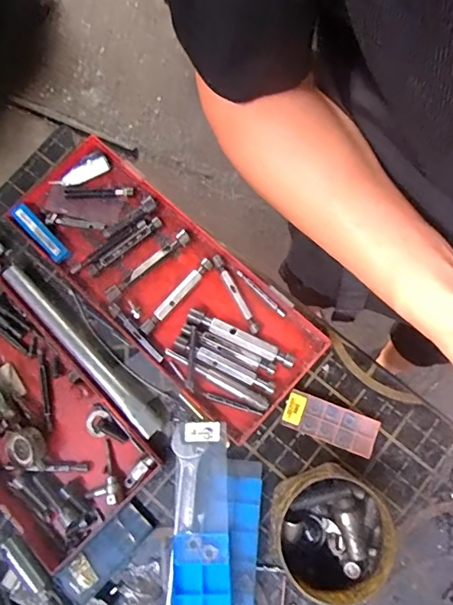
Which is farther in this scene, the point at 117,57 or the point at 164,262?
the point at 117,57

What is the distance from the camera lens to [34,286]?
535mm

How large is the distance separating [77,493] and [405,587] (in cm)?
34.5

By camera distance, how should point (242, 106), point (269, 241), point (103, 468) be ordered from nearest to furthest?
point (242, 106) < point (103, 468) < point (269, 241)

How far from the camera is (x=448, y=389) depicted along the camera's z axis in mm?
1212

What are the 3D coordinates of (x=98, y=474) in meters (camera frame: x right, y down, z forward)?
(-0.137, 0.184, 0.488)

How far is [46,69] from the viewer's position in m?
1.464

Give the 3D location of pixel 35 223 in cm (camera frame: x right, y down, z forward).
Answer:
(-22.6, -9.3, 54.7)

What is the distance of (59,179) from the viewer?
56.7 centimetres

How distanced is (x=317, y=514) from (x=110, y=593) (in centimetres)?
22.3

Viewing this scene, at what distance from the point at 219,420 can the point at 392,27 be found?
1.270 ft

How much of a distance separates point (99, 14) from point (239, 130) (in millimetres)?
1473

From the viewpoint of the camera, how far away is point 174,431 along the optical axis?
1.603 feet

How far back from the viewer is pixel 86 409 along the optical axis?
0.506m

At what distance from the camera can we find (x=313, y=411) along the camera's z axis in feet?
1.599

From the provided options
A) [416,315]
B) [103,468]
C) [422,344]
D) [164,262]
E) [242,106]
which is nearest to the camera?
[416,315]

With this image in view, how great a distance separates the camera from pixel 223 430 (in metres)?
0.482

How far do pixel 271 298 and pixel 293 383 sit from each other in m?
0.099

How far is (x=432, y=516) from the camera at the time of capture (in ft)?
1.533

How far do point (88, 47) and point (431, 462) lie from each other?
61.18 inches

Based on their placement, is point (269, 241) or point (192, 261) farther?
point (269, 241)

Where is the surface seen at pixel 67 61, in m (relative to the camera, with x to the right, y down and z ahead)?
(-0.499, -0.757, 1.466)

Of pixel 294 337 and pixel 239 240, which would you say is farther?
pixel 239 240
